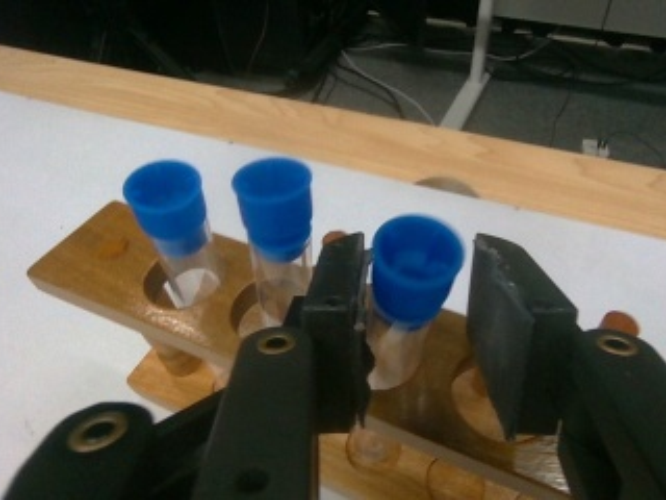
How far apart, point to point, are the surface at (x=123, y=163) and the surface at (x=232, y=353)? Around 25.5 cm.
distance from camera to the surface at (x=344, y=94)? Roughly 162.4 cm from the viewpoint.
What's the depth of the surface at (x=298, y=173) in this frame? About 9.8 cm.
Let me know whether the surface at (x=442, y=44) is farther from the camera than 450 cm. nope
